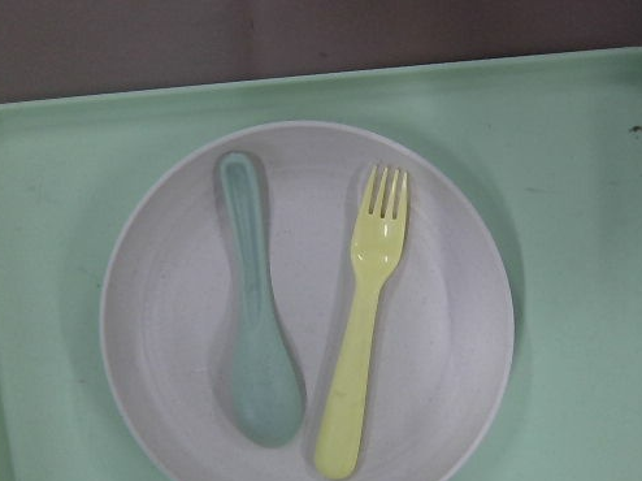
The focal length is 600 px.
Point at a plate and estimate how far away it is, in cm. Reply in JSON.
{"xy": [445, 317], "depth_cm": 31.1}
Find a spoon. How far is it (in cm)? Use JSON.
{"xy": [267, 393], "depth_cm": 31.2}
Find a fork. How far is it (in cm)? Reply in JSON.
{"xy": [378, 233], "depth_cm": 29.7}
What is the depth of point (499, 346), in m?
0.294
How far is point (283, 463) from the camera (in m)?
0.320
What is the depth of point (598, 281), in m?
0.312
